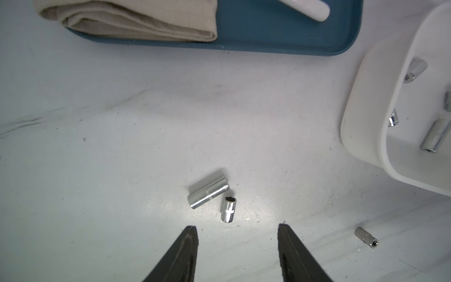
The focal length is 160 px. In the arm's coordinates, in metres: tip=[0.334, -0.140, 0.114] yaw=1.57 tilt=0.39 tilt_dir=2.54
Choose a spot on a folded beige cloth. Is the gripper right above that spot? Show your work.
Folded beige cloth: pixel (136, 19)
Where the gripper would land: (212, 173)
Offset right in the picture ≈ -0.063 m
Offset up in the picture ≈ 0.136 m
Picture right, in the arm's axes = (cos(yaw), sin(yaw)) = (cos(1.57), sin(1.57)) = (0.001, 1.000)
Picture up, in the arm's axes = (-sin(yaw), cos(yaw)) = (-1.000, 0.001)
Move = offset right × picture right + offset up × picture up = -0.063 × (0.001, 1.000) + 0.136 × (-1.000, 0.001) = (-0.136, -0.063) m
Target = tip + move = (0.334, -0.140) + (-0.136, -0.063) = (0.198, -0.203) m
Length of the move = √((-0.136)² + (-0.063)²) = 0.150 m
Lined up (within 0.02 m)? 0.150 ≥ 0.02, so no
